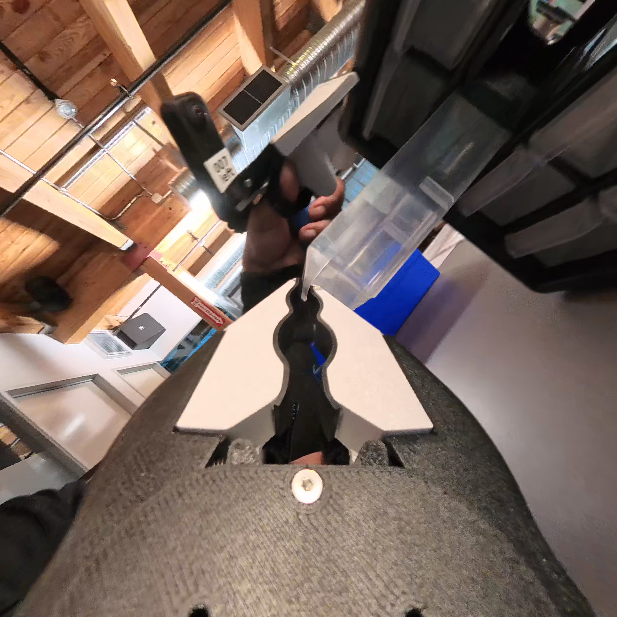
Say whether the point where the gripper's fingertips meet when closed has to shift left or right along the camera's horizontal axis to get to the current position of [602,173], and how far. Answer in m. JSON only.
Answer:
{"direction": "right", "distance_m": 0.149}

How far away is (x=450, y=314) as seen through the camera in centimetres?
32.7

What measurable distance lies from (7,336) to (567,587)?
12.134 ft

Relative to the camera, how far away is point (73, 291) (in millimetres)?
2908

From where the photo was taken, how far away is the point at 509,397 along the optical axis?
0.17m

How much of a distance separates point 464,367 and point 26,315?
12.784 feet

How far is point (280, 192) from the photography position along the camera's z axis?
8.24 inches

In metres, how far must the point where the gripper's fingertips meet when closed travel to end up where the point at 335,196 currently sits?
0.13

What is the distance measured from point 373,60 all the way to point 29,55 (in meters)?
2.80

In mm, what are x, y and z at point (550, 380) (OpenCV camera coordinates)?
(146, 43, 156)

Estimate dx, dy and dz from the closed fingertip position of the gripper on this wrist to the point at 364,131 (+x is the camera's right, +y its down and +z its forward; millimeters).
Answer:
(42, -113, 35)

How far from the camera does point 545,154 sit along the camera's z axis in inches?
5.30

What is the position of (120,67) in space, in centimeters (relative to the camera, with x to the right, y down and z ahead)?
(-152.4, -194.8, 209.7)

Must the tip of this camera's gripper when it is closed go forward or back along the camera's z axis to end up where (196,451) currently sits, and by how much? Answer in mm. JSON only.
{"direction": "back", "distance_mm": 94}

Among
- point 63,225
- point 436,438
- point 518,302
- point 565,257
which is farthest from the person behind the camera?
point 63,225

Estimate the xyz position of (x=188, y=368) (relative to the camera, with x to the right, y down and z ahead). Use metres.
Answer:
(-0.037, 0.018, 0.080)

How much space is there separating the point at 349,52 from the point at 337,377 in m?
4.21

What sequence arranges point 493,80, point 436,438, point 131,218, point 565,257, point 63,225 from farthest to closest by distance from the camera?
point 131,218 → point 63,225 → point 565,257 → point 493,80 → point 436,438

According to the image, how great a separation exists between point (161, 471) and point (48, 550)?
32.7cm

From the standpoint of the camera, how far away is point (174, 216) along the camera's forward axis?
9.943 feet

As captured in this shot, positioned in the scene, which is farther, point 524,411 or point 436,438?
point 524,411

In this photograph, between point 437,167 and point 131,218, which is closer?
point 437,167

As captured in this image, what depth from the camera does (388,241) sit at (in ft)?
0.44

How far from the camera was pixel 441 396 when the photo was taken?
0.07 metres

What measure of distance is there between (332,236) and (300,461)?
8.88 inches

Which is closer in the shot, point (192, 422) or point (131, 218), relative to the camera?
point (192, 422)

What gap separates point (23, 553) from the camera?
0.23 metres
